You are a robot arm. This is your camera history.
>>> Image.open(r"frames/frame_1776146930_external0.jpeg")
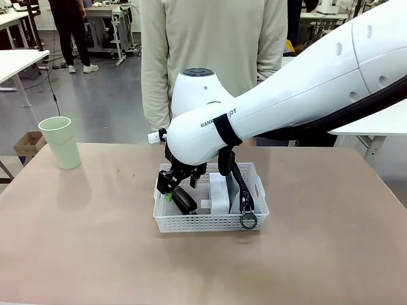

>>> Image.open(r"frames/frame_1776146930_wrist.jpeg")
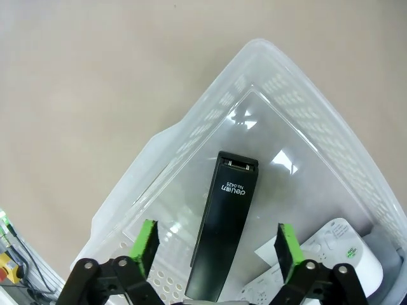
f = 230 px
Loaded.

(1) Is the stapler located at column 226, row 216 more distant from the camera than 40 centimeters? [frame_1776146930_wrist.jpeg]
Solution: Nope
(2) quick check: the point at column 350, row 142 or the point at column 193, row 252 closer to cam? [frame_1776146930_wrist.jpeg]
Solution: The point at column 350, row 142
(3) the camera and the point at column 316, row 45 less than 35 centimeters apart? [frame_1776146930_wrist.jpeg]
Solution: Yep
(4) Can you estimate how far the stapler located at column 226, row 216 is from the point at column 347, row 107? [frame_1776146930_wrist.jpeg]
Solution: Around 13.8 centimeters
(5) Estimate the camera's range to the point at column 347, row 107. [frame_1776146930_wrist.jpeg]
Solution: Around 16.5 centimeters
